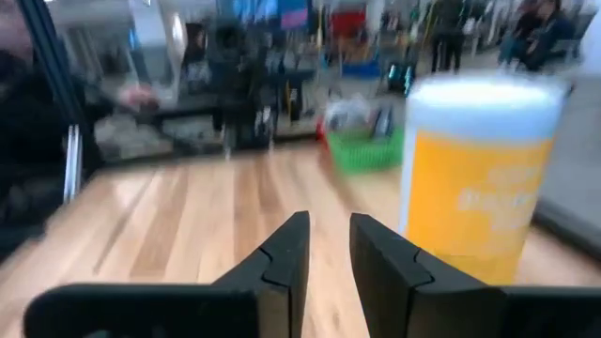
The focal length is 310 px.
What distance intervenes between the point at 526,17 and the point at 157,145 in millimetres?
5649

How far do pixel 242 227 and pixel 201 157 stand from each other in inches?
13.56

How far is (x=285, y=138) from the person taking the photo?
794mm

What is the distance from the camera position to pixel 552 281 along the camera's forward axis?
0.329m

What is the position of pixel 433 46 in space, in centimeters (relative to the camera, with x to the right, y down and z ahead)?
(207.5, -194.8, 477.1)

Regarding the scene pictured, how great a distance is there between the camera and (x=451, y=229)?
0.790ft

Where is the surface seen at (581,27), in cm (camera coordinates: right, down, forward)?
(399.1, -203.1, 432.2)

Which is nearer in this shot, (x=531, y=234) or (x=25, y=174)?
(x=531, y=234)

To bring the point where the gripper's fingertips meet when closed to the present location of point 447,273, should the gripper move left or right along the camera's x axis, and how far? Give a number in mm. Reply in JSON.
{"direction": "right", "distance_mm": 20}

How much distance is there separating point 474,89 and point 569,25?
231.35 inches

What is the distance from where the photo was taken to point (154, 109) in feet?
3.405

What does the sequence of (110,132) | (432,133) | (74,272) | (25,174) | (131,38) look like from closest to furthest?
(432,133) → (74,272) → (25,174) → (110,132) → (131,38)

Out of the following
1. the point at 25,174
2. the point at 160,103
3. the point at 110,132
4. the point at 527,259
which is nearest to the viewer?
the point at 527,259

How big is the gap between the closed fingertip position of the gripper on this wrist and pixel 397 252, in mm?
38

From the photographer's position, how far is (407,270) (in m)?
0.065

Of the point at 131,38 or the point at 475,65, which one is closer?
the point at 131,38

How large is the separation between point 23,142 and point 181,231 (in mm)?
566

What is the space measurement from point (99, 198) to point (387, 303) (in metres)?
0.655

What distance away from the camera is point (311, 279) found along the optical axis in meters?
0.357

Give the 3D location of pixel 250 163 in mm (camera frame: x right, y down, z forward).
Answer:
(-116, -15, 692)

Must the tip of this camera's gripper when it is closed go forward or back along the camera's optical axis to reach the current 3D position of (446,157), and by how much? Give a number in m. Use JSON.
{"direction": "forward", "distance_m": 0.114}

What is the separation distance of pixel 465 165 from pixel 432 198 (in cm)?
3.9

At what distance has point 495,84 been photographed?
0.241 metres

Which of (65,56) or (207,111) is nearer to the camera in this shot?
(65,56)

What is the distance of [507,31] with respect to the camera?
461.4 cm

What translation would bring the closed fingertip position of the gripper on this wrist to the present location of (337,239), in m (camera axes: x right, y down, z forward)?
(0.039, 0.077, 0.312)

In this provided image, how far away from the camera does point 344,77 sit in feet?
17.543
